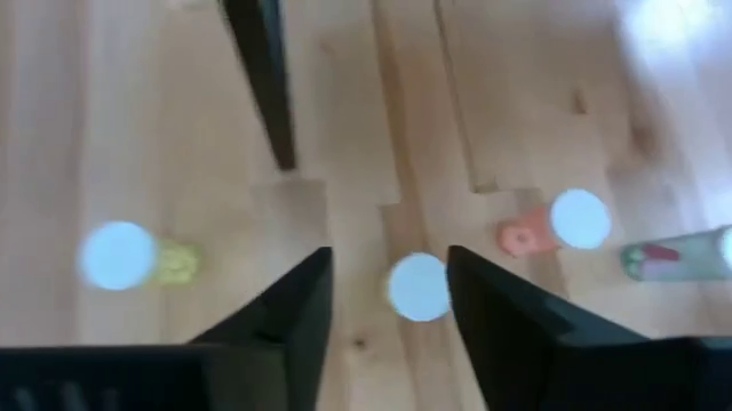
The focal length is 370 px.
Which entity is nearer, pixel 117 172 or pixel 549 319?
pixel 549 319

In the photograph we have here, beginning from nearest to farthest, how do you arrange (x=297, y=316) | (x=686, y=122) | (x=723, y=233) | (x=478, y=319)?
(x=297, y=316)
(x=478, y=319)
(x=723, y=233)
(x=686, y=122)

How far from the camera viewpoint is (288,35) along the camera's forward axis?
0.23 meters

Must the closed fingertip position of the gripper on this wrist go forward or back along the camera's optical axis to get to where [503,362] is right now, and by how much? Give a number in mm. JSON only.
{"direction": "back", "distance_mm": 33}

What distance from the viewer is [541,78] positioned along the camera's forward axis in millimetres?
241

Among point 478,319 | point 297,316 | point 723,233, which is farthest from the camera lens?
point 723,233

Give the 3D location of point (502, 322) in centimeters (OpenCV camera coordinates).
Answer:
(2.8, 2.5, 7.6)

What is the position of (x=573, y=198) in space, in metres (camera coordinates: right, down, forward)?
(0.089, -0.002, 0.158)

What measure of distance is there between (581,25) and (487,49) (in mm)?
72

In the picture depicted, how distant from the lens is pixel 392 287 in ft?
0.47

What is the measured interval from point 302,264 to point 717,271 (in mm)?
190

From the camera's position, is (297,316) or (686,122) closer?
(297,316)

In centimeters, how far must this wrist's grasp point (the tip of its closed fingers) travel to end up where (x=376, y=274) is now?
10.0

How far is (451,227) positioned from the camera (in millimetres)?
215

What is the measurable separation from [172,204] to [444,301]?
0.16 metres

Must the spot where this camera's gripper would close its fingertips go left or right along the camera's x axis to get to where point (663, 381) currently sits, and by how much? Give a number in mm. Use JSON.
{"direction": "right", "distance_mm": 23}

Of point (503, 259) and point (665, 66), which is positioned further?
point (665, 66)

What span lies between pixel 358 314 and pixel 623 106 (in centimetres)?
21.6

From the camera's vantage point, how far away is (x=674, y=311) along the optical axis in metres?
0.21

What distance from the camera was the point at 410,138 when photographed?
0.737 feet

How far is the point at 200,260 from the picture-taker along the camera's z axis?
0.20m

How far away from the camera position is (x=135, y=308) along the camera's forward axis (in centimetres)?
19.5

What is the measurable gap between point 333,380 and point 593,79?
24.7 cm

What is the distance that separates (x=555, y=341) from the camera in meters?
0.06

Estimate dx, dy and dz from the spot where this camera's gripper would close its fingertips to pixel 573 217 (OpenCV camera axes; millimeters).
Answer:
(78, -12, 47)

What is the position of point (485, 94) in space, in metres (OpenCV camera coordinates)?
(0.077, -0.069, 0.235)

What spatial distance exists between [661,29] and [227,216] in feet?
1.03
